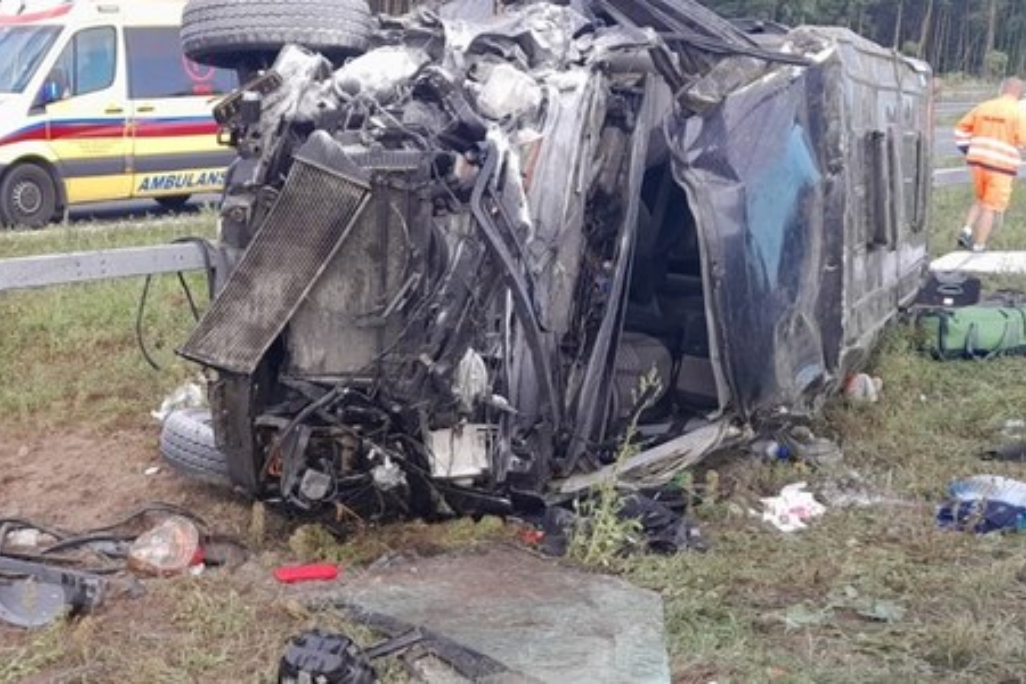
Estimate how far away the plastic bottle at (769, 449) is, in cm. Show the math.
Endpoints: (748, 451), (789, 451)
Real span ≈ 18.4 cm
Span in the image = 789 - 748 = 41 px
Focal length ≈ 1300 px
Distance from the camera = focal length * real span / span in the image = 1300 * 18.4 / 41 = 583.4 cm
